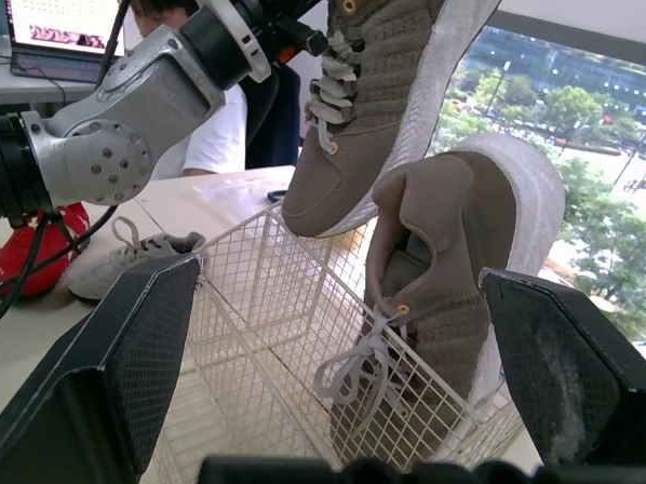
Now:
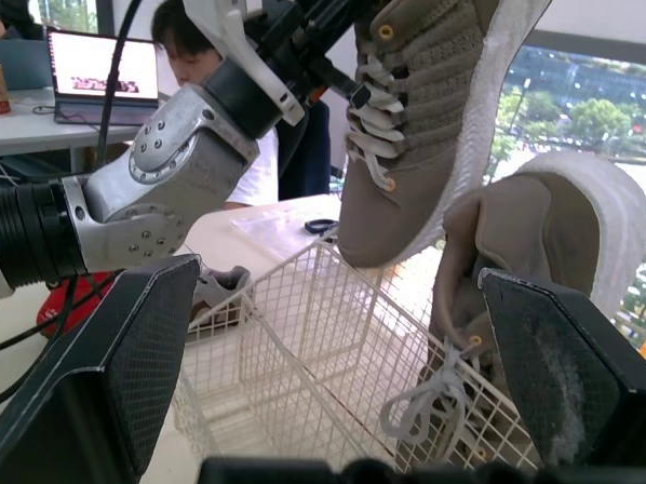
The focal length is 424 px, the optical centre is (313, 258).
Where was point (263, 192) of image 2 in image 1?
[229, 161]
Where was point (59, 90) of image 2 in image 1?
[17, 39]
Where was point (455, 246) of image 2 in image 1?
[385, 219]
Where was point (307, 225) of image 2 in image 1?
[269, 195]
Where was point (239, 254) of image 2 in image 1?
[199, 221]
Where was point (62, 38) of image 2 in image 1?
out of view
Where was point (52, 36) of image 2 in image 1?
out of view
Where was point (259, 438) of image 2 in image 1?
[204, 397]
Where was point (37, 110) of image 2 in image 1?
out of view
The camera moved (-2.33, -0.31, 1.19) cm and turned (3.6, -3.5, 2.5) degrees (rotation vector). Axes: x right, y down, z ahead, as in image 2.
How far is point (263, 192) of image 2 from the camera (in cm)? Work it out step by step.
Match in image 1: (229, 161)
Lens distortion: small
Corrected for the turn = (229, 161) rotated by (-3.6, 3.5, -2.5) degrees = (253, 193)
Shift in x = 253 - 263 = -10 px
Pixels from centre = 253 - 313 = -60 px
Depth = (focal length × move right - pixels from centre × move ahead) / shift = (424 × (-2.33) - (-60) × 1.19) / (-10) = (-987.92 - (-71.4)) / (-10) = -916.52 / (-10) = 91.7 cm
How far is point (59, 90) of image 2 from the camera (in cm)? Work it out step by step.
Match in image 1: (17, 39)
Lens distortion: small
Corrected for the turn = (17, 39) rotated by (-3.6, 3.5, -2.5) degrees = (54, 91)
Shift in x = 54 - 59 = -5 px, too small to triangulate
Estimated depth ≈ 104.1 cm
